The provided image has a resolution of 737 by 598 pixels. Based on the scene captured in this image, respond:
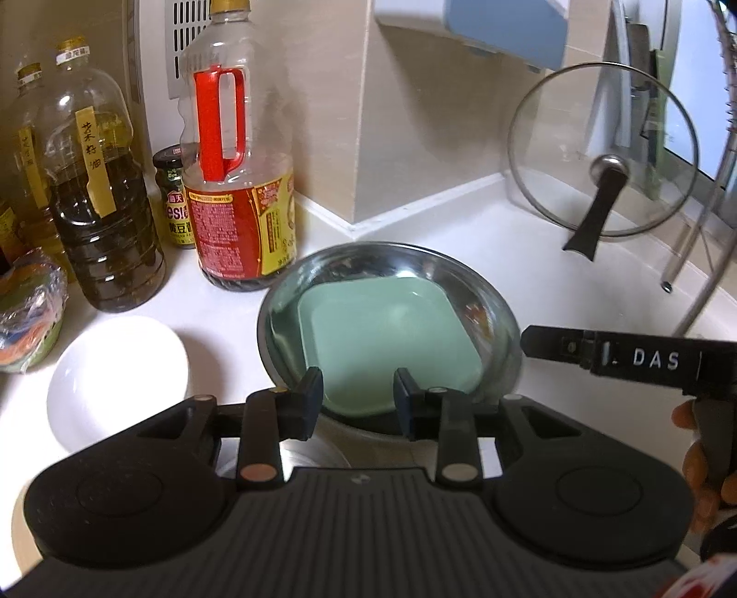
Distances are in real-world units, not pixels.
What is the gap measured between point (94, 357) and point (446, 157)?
441mm

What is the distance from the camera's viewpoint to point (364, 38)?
0.235 metres

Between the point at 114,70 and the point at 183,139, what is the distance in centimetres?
28.2

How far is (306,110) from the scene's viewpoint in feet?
1.079

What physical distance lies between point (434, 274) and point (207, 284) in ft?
0.810

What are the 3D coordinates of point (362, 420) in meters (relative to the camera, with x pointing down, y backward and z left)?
(0.089, -0.225, -0.002)

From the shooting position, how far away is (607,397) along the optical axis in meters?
0.275

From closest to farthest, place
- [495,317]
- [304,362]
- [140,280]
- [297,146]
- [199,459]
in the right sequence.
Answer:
[199,459] → [304,362] → [495,317] → [140,280] → [297,146]

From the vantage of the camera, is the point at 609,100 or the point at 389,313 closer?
the point at 389,313

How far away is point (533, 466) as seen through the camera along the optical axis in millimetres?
56

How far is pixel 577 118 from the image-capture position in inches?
19.43

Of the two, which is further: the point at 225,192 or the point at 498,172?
the point at 498,172

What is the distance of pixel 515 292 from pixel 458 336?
0.149 m

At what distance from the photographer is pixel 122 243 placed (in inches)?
11.14

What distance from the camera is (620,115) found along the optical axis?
0.435 meters

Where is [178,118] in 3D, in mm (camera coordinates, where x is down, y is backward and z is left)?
(-222, -361, 234)

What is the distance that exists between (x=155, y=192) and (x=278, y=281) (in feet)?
0.826

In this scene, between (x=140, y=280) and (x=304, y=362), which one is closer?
(x=304, y=362)

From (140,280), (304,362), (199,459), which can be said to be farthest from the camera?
(140,280)

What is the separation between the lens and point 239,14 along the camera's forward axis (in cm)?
20.5

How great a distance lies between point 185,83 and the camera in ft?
0.757

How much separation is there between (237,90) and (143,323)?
20.0 cm

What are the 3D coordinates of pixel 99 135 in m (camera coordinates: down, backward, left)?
(-0.136, -0.212, 0.227)
